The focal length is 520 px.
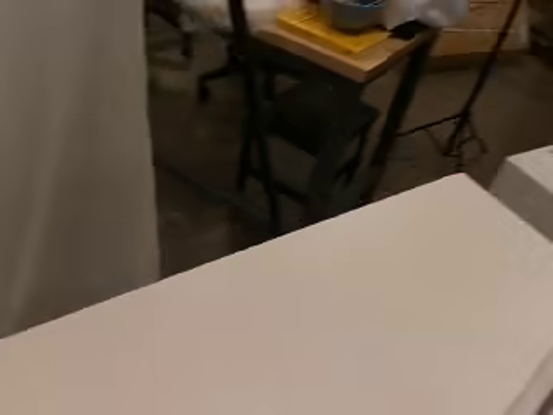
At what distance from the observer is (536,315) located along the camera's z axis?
21.32 inches

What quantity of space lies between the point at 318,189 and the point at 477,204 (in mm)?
597

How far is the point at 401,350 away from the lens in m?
0.489

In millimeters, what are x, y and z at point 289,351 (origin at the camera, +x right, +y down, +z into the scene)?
(9, 130, 472)

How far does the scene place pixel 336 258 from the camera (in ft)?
1.852

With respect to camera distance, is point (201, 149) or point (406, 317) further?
point (201, 149)

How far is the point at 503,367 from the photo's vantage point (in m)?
0.488

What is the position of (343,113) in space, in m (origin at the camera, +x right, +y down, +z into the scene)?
(0.130, -0.192, 1.066)

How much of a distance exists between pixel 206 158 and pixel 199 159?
0.024 meters

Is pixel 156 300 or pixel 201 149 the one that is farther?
pixel 201 149

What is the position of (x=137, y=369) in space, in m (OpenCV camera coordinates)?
(-0.118, 0.135, 0.441)

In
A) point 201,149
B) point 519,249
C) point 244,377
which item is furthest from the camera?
point 201,149

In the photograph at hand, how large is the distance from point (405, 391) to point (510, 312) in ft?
0.531

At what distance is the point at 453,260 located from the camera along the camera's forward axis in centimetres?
58.7

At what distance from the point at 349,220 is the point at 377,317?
0.136 metres

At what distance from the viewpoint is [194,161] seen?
165.7 centimetres

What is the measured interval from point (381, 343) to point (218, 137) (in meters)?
1.363

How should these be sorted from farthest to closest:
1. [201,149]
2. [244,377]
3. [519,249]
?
[201,149] → [519,249] → [244,377]

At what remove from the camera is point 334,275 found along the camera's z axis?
546 mm

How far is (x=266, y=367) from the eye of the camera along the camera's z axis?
457 millimetres

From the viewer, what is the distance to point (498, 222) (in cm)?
64.7

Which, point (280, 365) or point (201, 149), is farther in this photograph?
point (201, 149)

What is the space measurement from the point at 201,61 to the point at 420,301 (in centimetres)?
181.0
